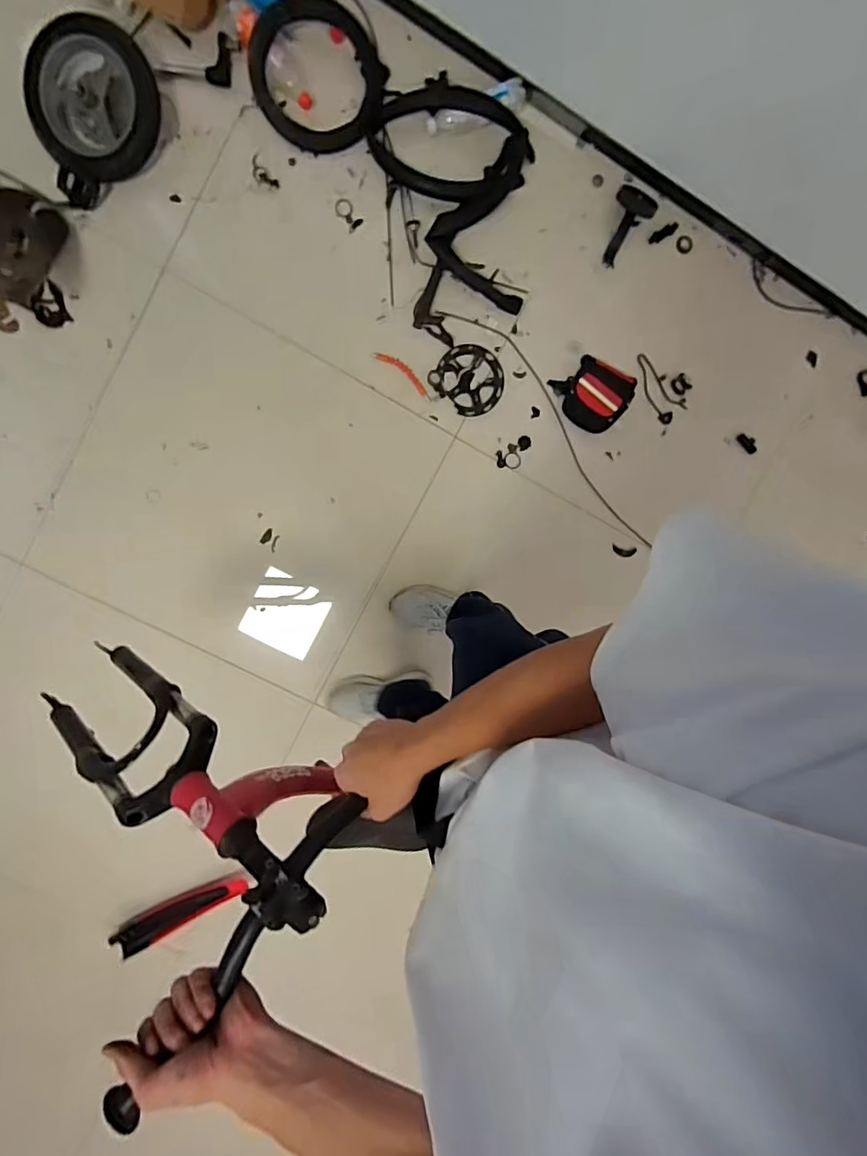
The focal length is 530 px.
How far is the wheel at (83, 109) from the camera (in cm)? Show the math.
Edges: (91, 12), (91, 183)
Real size ≈ 37.6 cm
Apparent size = 183 − 12 = 171 px
Distance = focal length × real size / apparent size = 530 × 37.6 / 171 = 116.5 cm
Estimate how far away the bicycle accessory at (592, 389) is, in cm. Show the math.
Edges: (548, 381), (620, 417)
Real size ≈ 20.9 cm
Apparent size = √((620 − 548)² + (417 − 381)²) = 80 px
Distance = focal length × real size / apparent size = 530 × 20.9 / 80 = 138.5 cm
